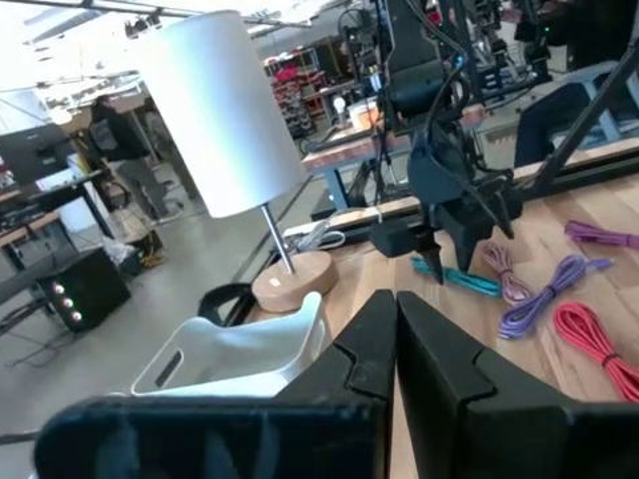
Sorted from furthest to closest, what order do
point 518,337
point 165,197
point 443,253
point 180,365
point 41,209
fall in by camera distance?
point 165,197 > point 41,209 > point 443,253 > point 180,365 > point 518,337

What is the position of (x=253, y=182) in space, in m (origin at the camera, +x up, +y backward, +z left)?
(0.076, -0.595, 0.088)

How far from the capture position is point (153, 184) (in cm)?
493.4

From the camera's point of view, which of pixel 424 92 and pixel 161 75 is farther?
pixel 161 75

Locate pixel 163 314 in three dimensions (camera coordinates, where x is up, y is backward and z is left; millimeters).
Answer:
(-543, -3202, 1118)

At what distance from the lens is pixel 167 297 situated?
3.479 meters

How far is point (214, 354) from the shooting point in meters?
0.568

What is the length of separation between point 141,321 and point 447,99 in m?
3.215

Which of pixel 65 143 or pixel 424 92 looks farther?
pixel 65 143

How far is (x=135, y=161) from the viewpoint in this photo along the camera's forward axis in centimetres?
476.2

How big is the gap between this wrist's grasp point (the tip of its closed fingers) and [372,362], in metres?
0.042

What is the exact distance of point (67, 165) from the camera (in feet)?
13.578

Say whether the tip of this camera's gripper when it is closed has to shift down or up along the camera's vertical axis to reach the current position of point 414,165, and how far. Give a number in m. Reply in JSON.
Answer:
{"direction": "up", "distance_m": 0.095}

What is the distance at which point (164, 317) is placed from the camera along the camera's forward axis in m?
3.166

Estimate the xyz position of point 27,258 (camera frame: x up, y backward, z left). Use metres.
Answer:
(-0.155, -3.601, 2.306)

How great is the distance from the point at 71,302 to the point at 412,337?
376.5 cm

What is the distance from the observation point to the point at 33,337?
348.5 cm

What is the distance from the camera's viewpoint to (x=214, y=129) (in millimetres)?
570

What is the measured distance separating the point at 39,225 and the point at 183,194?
1.959 m

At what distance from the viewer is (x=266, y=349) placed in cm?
55.1

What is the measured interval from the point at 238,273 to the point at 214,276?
242 millimetres

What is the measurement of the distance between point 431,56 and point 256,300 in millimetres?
462

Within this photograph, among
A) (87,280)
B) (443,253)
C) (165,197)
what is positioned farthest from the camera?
(165,197)

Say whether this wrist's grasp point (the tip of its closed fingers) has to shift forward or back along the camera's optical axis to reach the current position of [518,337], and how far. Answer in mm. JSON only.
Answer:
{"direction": "forward", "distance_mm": 323}

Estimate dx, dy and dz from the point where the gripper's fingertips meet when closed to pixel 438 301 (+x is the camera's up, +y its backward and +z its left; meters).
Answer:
(-0.060, -0.437, -0.134)

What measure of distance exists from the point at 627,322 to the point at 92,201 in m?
4.684

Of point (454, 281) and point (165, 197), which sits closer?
point (454, 281)
